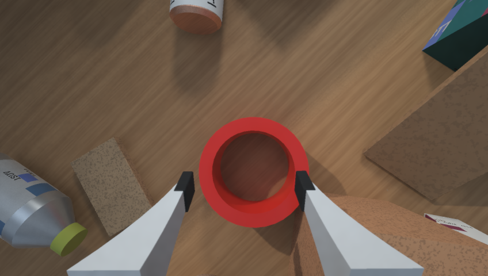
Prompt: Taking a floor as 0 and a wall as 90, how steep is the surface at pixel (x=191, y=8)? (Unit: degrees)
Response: Around 44 degrees

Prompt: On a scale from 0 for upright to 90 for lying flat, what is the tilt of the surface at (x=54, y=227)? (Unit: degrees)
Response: Around 41 degrees

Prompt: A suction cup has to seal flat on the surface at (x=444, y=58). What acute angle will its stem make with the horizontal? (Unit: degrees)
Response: Around 0 degrees

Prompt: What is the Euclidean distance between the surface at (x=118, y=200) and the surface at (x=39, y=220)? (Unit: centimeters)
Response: Around 6.7 centimeters

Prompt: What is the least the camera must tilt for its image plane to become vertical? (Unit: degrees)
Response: Around 86 degrees

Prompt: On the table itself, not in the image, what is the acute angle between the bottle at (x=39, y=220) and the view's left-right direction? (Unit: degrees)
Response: Around 32 degrees

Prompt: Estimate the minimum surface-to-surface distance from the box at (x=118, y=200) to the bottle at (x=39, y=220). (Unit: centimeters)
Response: Around 1.4 centimeters

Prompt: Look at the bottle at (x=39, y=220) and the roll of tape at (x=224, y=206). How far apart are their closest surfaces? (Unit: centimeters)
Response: Around 13.7 centimeters

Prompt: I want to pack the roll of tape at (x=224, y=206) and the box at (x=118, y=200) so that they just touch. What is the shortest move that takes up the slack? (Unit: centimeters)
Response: Around 6.8 centimeters

